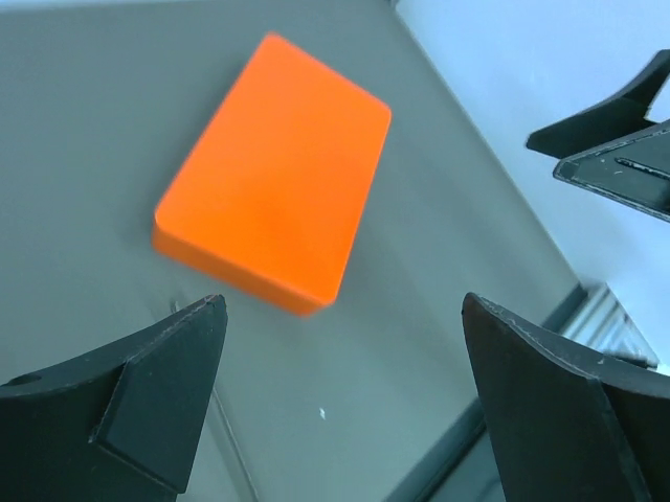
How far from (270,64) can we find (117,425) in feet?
1.699

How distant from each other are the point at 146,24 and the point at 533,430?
638 mm

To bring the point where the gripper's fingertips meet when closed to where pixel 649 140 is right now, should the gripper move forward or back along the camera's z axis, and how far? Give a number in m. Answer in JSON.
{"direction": "forward", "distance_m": 0.101}

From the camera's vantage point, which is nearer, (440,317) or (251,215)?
(251,215)

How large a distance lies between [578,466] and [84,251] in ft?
1.484

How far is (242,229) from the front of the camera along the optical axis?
0.421m

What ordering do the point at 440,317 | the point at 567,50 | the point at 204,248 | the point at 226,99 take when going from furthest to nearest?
the point at 567,50, the point at 440,317, the point at 226,99, the point at 204,248

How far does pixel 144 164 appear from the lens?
469 mm

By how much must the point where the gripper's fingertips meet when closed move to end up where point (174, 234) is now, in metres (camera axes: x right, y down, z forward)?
(-0.160, -0.035, 0.241)

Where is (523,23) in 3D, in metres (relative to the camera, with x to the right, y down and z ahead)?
(0.313, -0.390, 0.690)

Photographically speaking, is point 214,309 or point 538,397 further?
point 214,309

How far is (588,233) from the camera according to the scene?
2.491 ft

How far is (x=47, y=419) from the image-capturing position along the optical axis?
0.061 m

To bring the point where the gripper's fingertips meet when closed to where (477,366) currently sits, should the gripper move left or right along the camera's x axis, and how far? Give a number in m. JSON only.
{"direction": "right", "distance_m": 0.044}

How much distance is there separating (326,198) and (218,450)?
29.1 centimetres

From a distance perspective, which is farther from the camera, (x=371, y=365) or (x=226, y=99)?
(x=371, y=365)

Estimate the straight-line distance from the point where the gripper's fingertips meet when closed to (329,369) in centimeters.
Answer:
35.2

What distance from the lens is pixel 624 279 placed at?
2.467 feet

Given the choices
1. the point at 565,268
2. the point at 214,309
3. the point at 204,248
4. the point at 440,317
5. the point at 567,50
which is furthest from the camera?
the point at 565,268

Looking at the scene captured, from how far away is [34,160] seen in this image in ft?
1.371

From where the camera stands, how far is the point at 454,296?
610mm

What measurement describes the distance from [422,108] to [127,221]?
533mm

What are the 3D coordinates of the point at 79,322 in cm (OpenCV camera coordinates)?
(-24.9, 6.8, 38.5)

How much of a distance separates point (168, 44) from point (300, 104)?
0.204 meters

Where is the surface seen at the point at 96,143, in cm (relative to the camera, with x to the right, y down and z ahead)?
(-27.2, -12.1, 45.2)

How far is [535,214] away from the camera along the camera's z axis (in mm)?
779

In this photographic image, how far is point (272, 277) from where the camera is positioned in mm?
418
